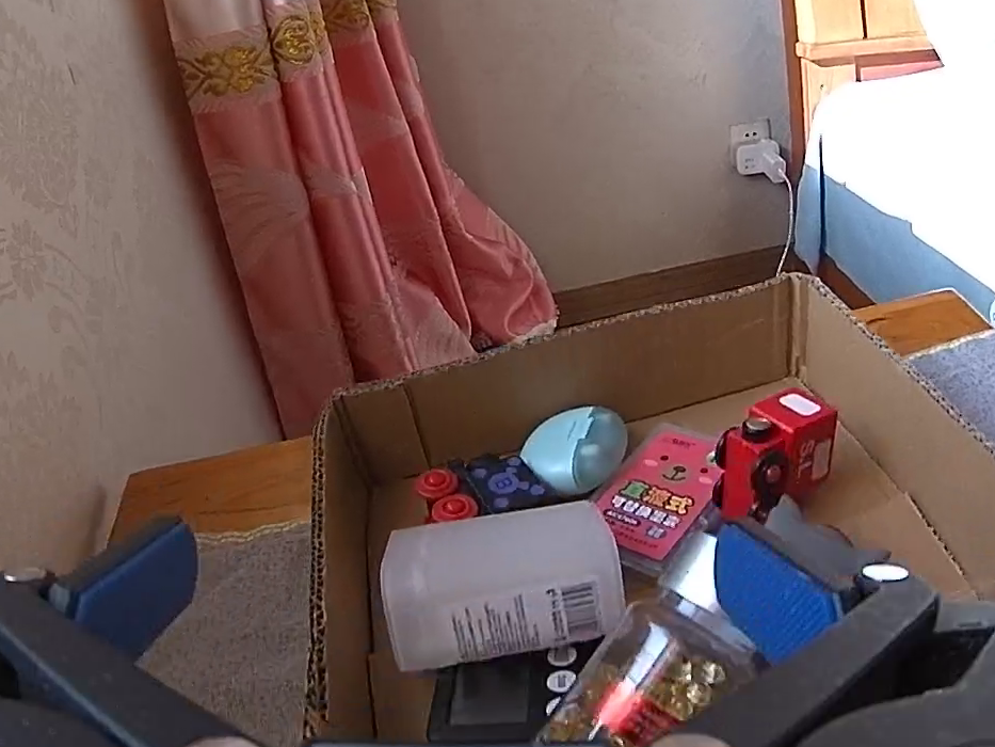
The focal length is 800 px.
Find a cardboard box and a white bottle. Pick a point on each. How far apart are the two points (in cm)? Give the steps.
Cardboard box: pixel (918, 483), depth ≈ 29.6 cm
White bottle: pixel (527, 579), depth ≈ 24.9 cm
Difference across the image ≈ 17.7 cm
Depth difference = 29.6 - 24.9 = 4.7 cm
Straight-line distance = √(difference across the image² + depth difference²) = √(17.7² + 4.7²) = 18.3 cm
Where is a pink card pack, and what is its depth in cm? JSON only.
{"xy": [663, 483], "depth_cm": 34.3}
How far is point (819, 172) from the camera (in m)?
1.25
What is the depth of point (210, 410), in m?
0.73
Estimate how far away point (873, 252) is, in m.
1.12
